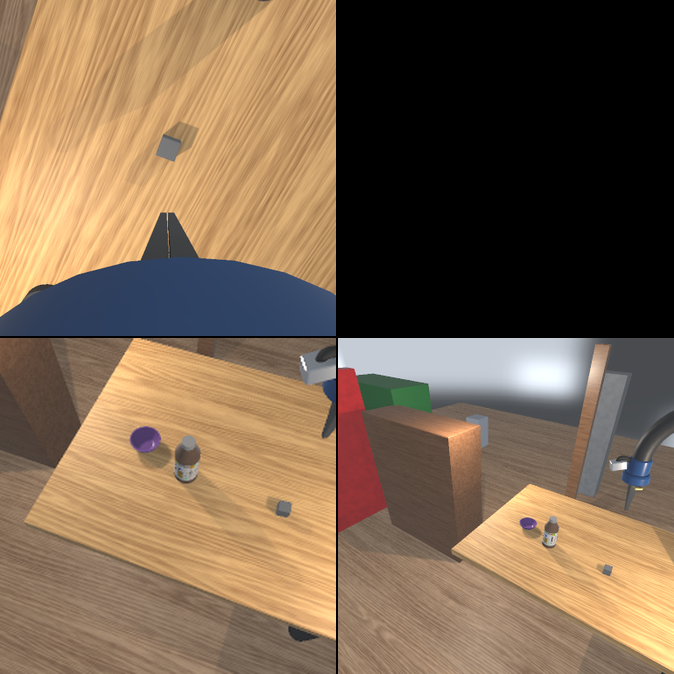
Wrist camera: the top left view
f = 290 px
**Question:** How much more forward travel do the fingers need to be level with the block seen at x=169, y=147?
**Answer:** roughly 25.5 cm

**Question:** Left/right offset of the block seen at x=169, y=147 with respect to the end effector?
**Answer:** right 0.7 cm

